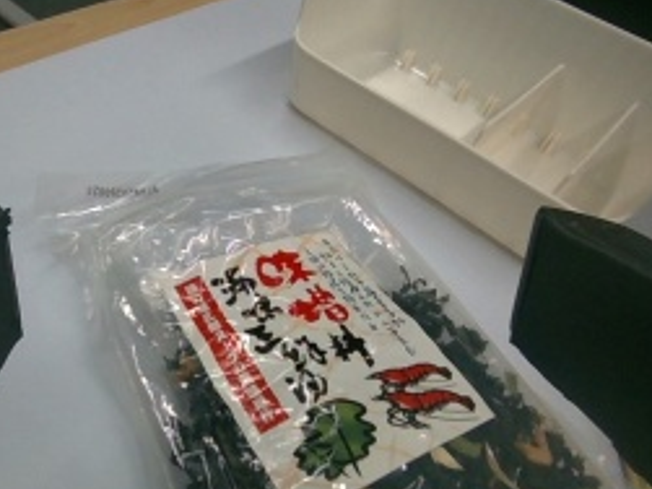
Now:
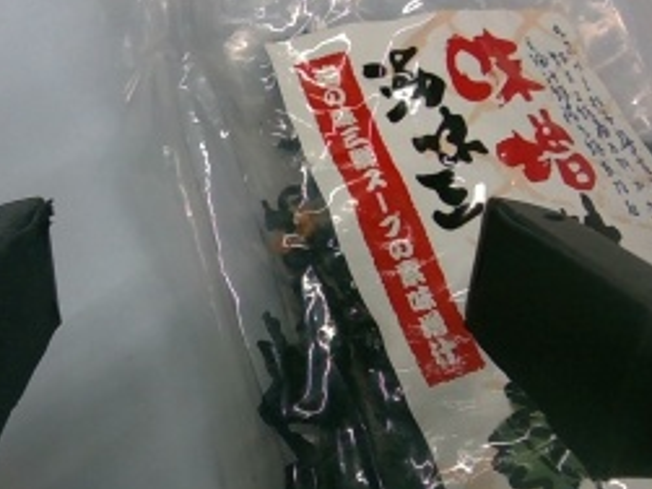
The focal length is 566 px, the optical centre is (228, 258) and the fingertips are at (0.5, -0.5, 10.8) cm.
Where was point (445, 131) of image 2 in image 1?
[258, 305]
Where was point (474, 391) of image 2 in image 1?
[285, 432]
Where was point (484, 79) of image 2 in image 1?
[279, 275]
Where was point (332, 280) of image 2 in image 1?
[204, 389]
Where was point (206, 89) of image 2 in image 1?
[128, 306]
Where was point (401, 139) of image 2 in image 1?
[234, 313]
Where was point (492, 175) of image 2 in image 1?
[286, 323]
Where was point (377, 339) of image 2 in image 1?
[230, 414]
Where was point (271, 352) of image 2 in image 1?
[176, 435]
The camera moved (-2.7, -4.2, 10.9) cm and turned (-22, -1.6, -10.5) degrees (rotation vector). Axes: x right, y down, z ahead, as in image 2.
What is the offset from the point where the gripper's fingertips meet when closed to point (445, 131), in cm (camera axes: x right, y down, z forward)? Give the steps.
Match in image 1: (258, 305)
Lens distortion: small
Without the rotation = (258, 305) rotated by (22, 1.6, 10.5) degrees = (287, 90)
Shift in x = 287 − 445 = -158 px
Pixels from centre = 287 − 228 = 59 px
Depth = (focal length × move right − pixels from centre × move ahead) ÷ shift = (566 × (-2.7) − 59 × 10.9) ÷ (-158) = (-1528.2 − 643.1) ÷ (-158) = -2171.3 ÷ (-158) = 13.7 cm
Right of the camera = (x − centre x) × depth ÷ focal length = (445 − 228) × 13.7 ÷ 566 = 5.3 cm
Down from the camera = (y − centre y) × depth ÷ focal length = (131 − 258) × 13.7 ÷ 566 = -3.1 cm
Offset = (right, down, depth) − fingertips = (5.3, -3.1, 13.7) − (0.5, -0.5, 10.8) = (4.8, -2.6, 2.9) cm
Would the fingertips close on that exact spot? no
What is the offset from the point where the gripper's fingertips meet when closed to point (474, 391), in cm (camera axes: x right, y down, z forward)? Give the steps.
Match in image 1: (285, 432)
Lens distortion: small
Without the rotation = (285, 432) rotated by (22, 1.6, 10.5) degrees = (286, 219)
Shift in x = 286 − 474 = -188 px
Pixels from centre = 286 − 228 = 58 px
Depth = (focal length × move right − pixels from centre × move ahead) ÷ shift = (566 × (-2.7) − 58 × 10.9) ÷ (-188) = (-1528.2 − 632.2) ÷ (-188) = -2160.4 ÷ (-188) = 11.5 cm
Right of the camera = (x − centre x) × depth ÷ focal length = (474 − 228) × 11.5 ÷ 566 = 5.0 cm
Down from the camera = (y − centre y) × depth ÷ focal length = (391 − 258) × 11.5 ÷ 566 = 2.7 cm
Offset = (right, down, depth) − fingertips = (5.0, 2.7, 11.5) − (0.5, -0.5, 10.8) = (4.5, 3.2, 0.7) cm
Would the fingertips close on that exact spot? no
